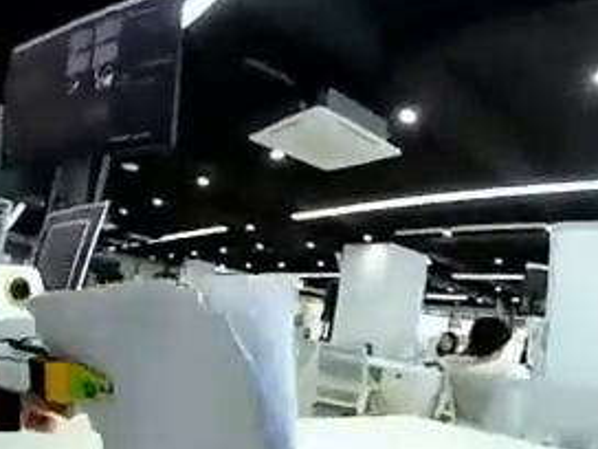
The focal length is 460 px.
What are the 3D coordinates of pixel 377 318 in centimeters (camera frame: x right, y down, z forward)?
(96.7, 113.5, 556.6)

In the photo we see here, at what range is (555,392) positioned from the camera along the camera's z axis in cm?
104.7

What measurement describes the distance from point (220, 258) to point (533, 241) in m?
3.950

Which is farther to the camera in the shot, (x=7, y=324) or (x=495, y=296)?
(x=495, y=296)

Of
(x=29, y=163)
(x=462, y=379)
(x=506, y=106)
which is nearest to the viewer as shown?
(x=29, y=163)

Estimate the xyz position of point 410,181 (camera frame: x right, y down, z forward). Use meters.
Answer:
(1.194, -0.483, 4.912)

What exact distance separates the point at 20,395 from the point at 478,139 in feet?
13.411

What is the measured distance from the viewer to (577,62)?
260.8 centimetres

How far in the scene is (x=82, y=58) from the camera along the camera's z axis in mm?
941

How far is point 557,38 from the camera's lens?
2.483 meters

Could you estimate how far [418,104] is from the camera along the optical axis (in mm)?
3590

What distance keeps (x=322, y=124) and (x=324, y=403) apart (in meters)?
2.201

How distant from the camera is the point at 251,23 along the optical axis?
2975 mm

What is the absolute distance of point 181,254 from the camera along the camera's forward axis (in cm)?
562.2

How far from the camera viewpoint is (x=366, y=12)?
2.724 m

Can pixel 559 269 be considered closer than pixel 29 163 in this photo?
No

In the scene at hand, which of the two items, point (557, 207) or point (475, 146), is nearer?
point (475, 146)

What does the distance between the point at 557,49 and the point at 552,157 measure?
1453 mm

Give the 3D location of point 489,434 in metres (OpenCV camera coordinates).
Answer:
(0.485, 0.507, 1.002)

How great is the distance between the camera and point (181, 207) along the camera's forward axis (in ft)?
17.686

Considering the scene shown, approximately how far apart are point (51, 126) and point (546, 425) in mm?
1442

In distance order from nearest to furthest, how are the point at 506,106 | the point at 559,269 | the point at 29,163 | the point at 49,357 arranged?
the point at 49,357
the point at 29,163
the point at 559,269
the point at 506,106

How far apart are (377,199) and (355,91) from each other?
188.4 centimetres
